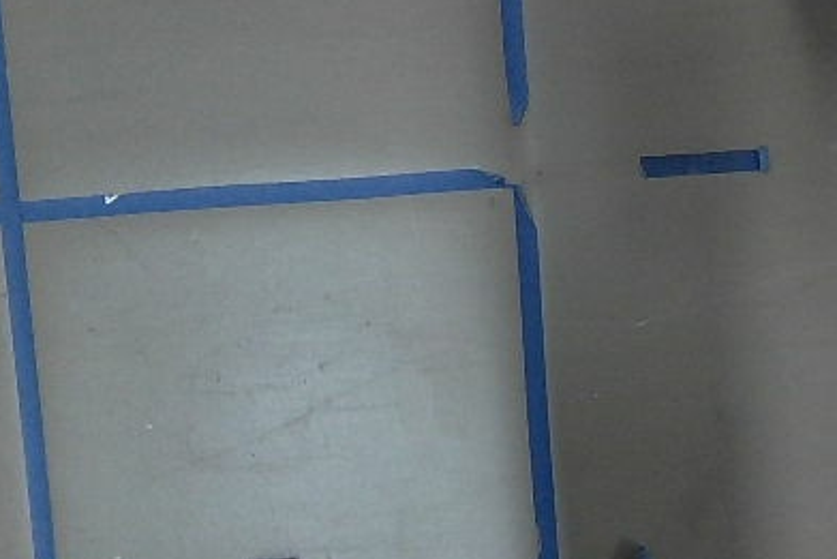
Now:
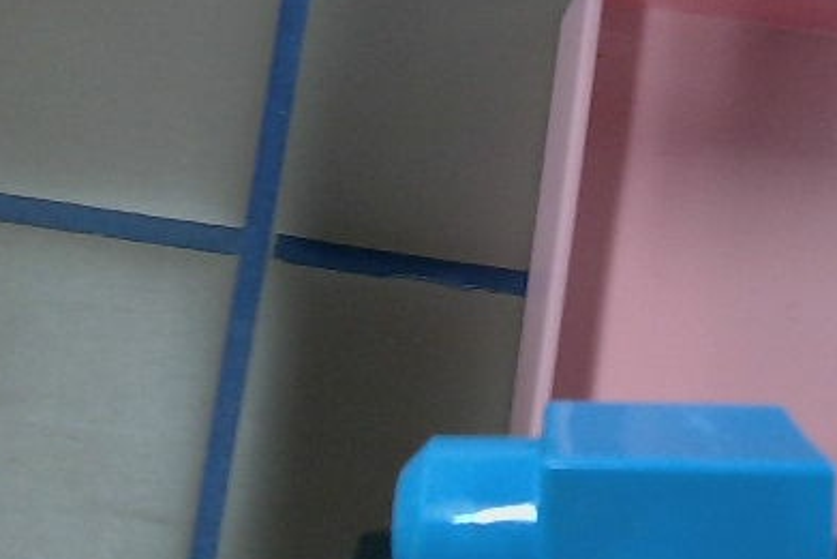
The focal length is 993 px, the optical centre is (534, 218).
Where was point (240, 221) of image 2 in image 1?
out of view
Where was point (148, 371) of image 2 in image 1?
out of view
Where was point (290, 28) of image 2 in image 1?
out of view
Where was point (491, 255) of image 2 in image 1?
out of view
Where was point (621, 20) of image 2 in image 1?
out of view
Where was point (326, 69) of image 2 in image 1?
out of view
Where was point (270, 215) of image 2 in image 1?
out of view
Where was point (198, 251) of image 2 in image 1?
out of view
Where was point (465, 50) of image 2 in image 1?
out of view
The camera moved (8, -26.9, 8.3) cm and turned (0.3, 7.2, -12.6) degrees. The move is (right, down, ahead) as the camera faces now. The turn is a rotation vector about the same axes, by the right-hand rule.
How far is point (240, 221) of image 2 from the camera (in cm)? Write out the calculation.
Match in image 1: out of view, so can't triangulate
Estimated depth ≈ 36.6 cm
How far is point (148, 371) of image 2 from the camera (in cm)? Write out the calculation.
Match in image 1: out of view, so can't triangulate
Estimated depth ≈ 36.6 cm
